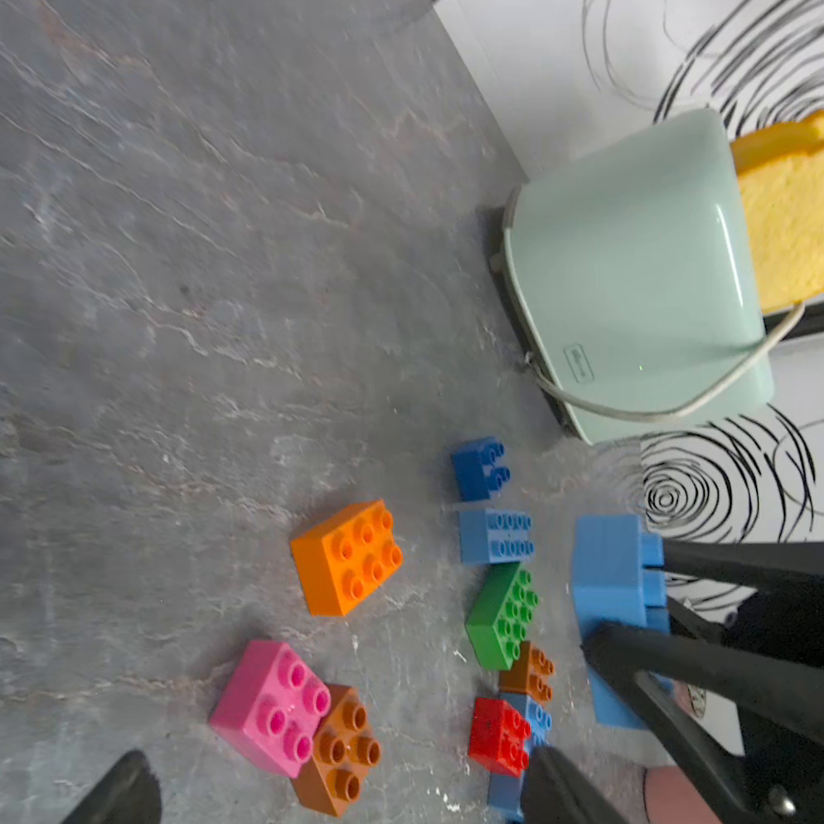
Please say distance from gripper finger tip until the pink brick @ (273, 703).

About 101 mm

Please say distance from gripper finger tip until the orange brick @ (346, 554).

About 136 mm

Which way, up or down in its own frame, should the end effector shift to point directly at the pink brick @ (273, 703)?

Down

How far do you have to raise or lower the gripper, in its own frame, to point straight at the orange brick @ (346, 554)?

Down 52 mm

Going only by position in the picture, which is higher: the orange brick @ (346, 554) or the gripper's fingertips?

The orange brick @ (346, 554)

